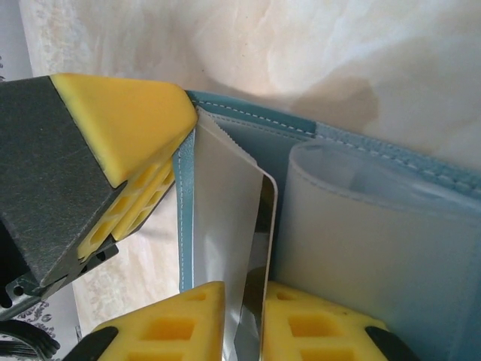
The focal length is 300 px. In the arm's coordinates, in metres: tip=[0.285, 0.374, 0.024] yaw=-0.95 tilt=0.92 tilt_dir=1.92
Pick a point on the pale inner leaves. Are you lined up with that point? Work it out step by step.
Pale inner leaves: pixel (361, 249)
Spot straight below the gripper: (247, 292)
Offset right in the image ≈ 0.033 m
Offset up in the image ≈ 0.026 m
Image right, in the arm's axes = (cos(yaw), sin(yaw)) = (cos(-0.95), sin(-0.95)) = (0.582, -0.813)
Image up, in the arm's axes = (-sin(yaw), cos(yaw)) = (0.813, 0.582)
Move = offset right × image right + offset up × image up = 0.033 × (0.582, -0.813) + 0.026 × (0.813, 0.582) = (0.040, -0.012) m
New position = tip + move = (0.285, 0.374) + (0.040, -0.012) = (0.325, 0.362) m
Length of the move = √(0.040² + (-0.012)²) = 0.042 m
Lined up (within 0.02 m)? 0.042 ≥ 0.02, so no
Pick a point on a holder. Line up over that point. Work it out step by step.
Holder: pixel (248, 124)
Spot straight below the gripper: (247, 292)
Offset right in the image ≈ -0.008 m
Offset up in the image ≈ 0.052 m
Image right, in the arm's axes = (cos(yaw), sin(yaw)) = (cos(-0.95), sin(-0.95)) = (0.582, -0.813)
Image up, in the arm's axes = (-sin(yaw), cos(yaw)) = (0.813, 0.582)
Move = offset right × image right + offset up × image up = -0.008 × (0.582, -0.813) + 0.052 × (0.813, 0.582) = (0.038, 0.037) m
New position = tip + move = (0.285, 0.374) + (0.038, 0.037) = (0.323, 0.411) m
Length of the move = √(0.038² + 0.037²) = 0.053 m
Already lined up (within 0.02 m)? 0.053 ≥ 0.02, so no
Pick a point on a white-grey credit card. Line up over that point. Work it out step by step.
White-grey credit card: pixel (222, 218)
Spot straight below the gripper: (247, 292)
Offset right in the image ≈ -0.016 m
Offset up in the image ≈ 0.020 m
Image right, in the arm's axes = (cos(yaw), sin(yaw)) = (cos(-0.95), sin(-0.95)) = (0.582, -0.813)
Image up, in the arm's axes = (-sin(yaw), cos(yaw)) = (0.813, 0.582)
Move = offset right × image right + offset up × image up = -0.016 × (0.582, -0.813) + 0.020 × (0.813, 0.582) = (0.007, 0.025) m
New position = tip + move = (0.285, 0.374) + (0.007, 0.025) = (0.292, 0.399) m
Length of the move = √(0.007² + 0.025²) = 0.026 m
Already lined up (within 0.02 m)? 0.026 ≥ 0.02, so no
